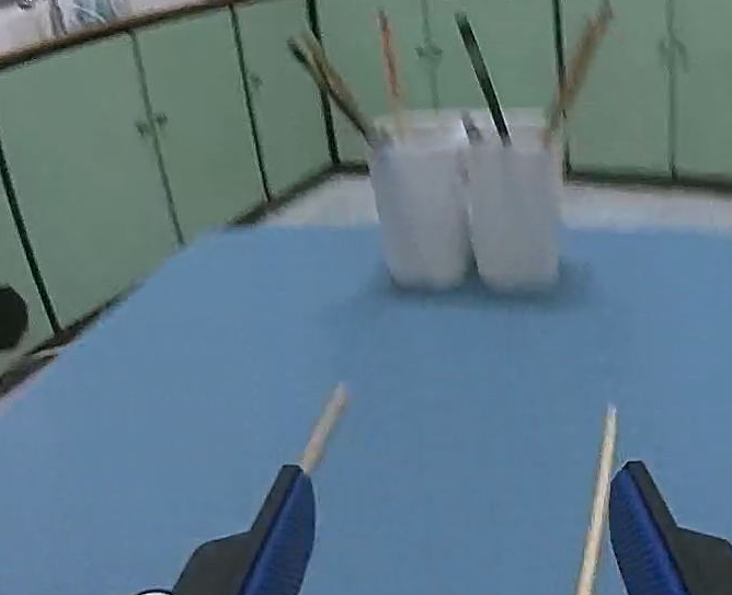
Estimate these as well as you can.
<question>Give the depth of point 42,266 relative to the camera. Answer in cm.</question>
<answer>161.3</answer>
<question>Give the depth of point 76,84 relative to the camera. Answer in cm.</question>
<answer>160.4</answer>
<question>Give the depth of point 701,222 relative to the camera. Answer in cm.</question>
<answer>177.1</answer>
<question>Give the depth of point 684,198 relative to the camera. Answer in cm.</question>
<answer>195.4</answer>
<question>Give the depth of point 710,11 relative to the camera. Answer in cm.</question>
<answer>169.7</answer>
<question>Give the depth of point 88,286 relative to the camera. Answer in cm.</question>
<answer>174.6</answer>
